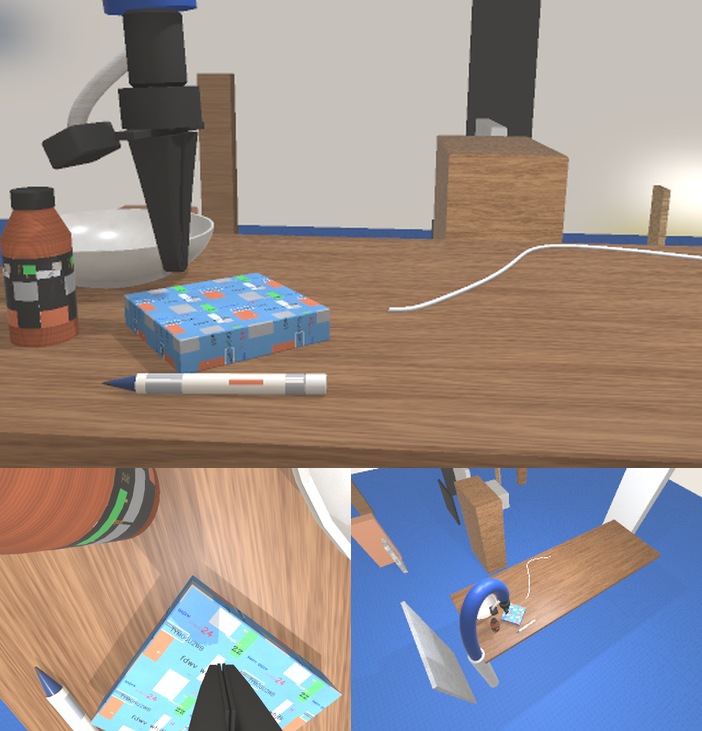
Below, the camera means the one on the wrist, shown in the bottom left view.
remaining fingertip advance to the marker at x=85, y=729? 38 mm
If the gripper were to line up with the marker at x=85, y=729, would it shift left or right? left
